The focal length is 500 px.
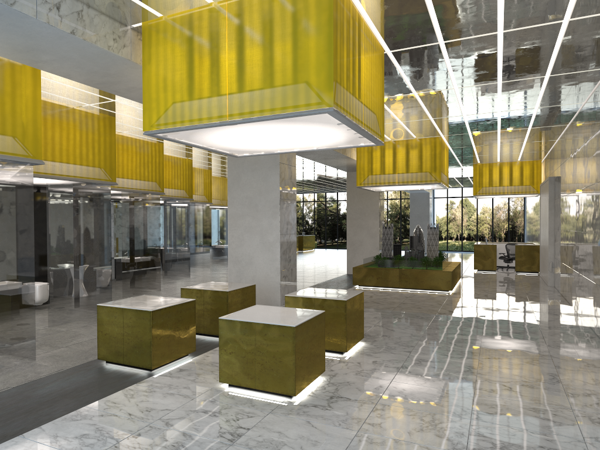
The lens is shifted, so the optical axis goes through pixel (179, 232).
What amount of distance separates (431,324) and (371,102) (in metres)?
7.43

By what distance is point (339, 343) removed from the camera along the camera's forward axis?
32.9 ft

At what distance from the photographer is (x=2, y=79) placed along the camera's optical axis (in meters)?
9.04

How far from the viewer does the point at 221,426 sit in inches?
260

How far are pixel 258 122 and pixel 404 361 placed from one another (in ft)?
18.6

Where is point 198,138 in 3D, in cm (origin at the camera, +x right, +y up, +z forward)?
(36, 163, 865)

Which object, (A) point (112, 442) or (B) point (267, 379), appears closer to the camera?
(A) point (112, 442)

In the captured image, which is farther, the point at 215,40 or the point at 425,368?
the point at 425,368

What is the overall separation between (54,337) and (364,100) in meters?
8.45

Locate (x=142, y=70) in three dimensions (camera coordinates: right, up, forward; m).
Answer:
(-0.62, 2.83, 8.72)

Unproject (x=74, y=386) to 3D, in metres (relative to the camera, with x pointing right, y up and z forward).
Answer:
(-1.73, -2.54, 8.26)

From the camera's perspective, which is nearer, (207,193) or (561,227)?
(561,227)

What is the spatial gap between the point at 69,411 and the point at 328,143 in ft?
20.9

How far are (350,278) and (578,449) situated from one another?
1893 cm

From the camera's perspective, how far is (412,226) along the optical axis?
45132 millimetres

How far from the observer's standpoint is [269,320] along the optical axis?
781 cm

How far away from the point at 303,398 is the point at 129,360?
10.4 feet

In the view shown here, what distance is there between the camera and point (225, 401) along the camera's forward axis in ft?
24.7

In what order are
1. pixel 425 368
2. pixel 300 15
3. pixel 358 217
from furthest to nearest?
pixel 358 217 → pixel 425 368 → pixel 300 15

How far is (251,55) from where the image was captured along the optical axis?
707cm

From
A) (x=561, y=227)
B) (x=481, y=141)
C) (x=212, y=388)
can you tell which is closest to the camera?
(x=212, y=388)

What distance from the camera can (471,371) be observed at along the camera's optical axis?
354 inches

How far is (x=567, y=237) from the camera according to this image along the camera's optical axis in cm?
1687
